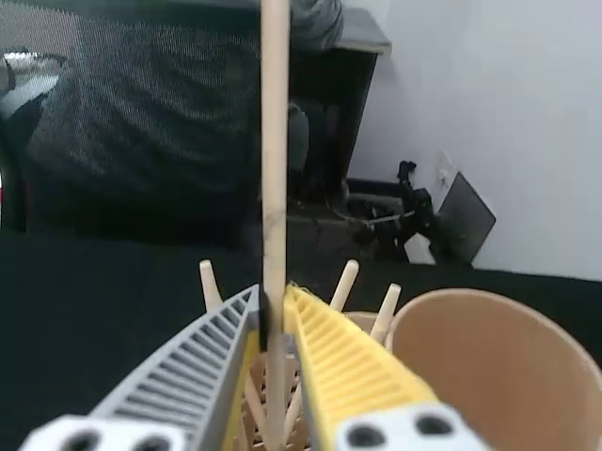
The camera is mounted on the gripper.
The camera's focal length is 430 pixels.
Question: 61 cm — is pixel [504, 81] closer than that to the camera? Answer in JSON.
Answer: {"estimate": false}

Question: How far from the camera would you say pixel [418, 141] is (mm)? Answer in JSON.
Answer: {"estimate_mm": 1476}

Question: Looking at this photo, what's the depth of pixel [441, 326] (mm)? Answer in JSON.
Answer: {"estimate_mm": 189}

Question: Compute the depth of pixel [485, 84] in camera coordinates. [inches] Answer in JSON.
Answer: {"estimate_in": 45.4}

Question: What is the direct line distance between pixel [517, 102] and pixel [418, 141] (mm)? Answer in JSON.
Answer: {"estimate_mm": 448}

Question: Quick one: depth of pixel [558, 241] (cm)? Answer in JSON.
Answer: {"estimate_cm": 92.3}

